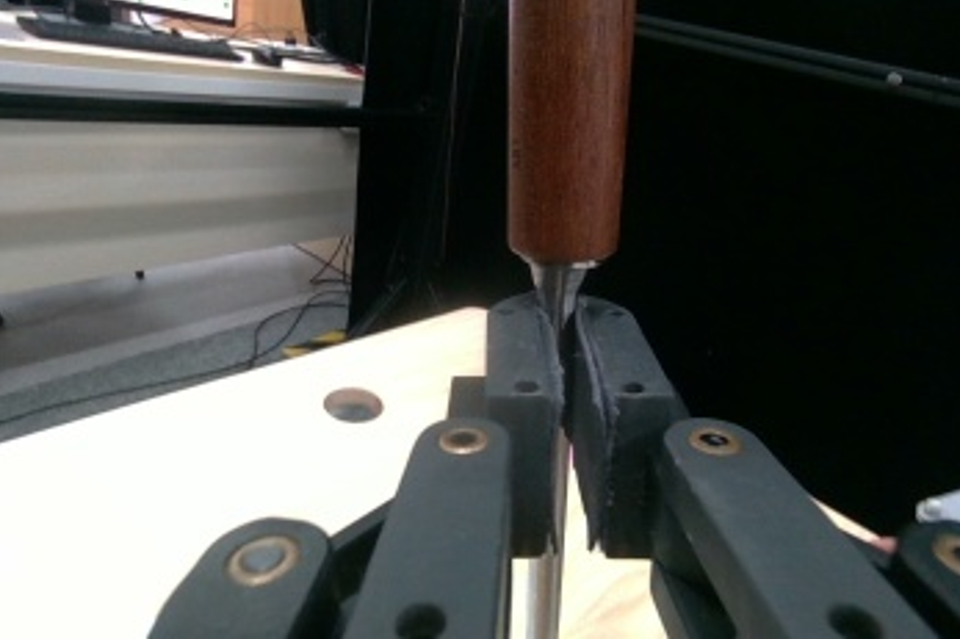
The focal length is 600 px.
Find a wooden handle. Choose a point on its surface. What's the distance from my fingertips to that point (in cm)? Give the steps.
Where the fingertips would meet: pixel (549, 347), depth ≈ 11.4 cm
Wooden handle: pixel (574, 12), depth ≈ 8.3 cm
Ahead = object depth − fingertip depth = 8.3 − 11.4 = -3.1 cm
Right of the fingertips ≈ 0.1 cm
Down from the fingertips ≈ -4.9 cm
Straight-line distance = √(ahead² + right² + down²) = √((-3.1)² + 0.1² + (-4.9)²) = 5.8 cm
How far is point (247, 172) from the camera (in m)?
1.549
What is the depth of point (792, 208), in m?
1.109
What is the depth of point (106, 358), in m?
1.504
